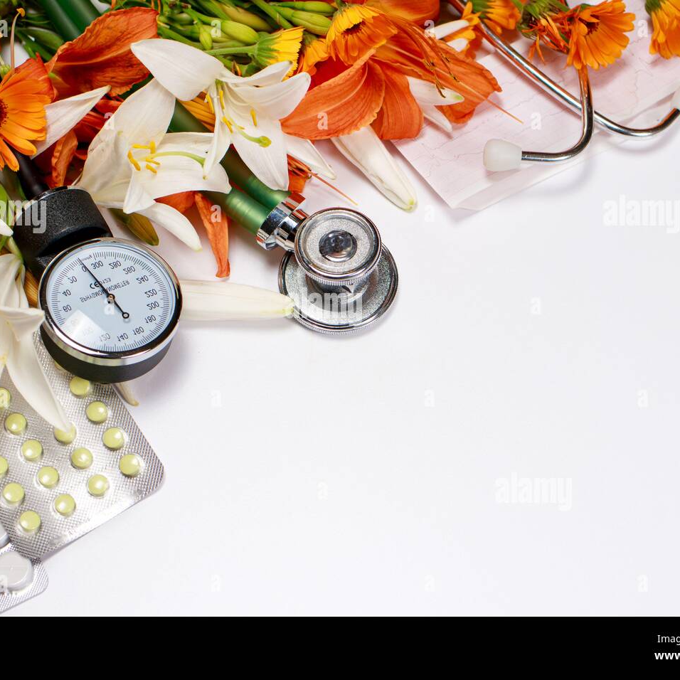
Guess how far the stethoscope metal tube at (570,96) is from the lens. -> 23.0 in.
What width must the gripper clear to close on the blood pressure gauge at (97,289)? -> 2.0 in.
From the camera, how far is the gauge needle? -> 19.6 in.
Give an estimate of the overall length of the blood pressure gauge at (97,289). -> 3.0 in.
